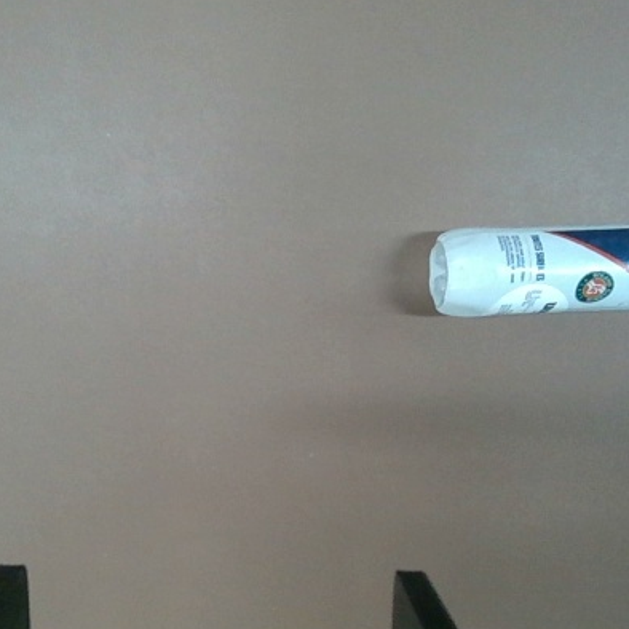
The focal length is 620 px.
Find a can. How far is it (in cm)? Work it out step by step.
Position in the image: (575, 270)
Opposite edges: (573, 228), (576, 311)
Size in the image = sqrt((576 - 573)**2 + (311 - 228)**2) = 83 px
Real size ~ 6.8 cm
Distance = focal length * real size / size in the image = 620 * 6.8 / 83 = 50.8 cm
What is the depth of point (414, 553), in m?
0.62
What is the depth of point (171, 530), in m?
0.62
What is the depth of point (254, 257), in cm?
56.6
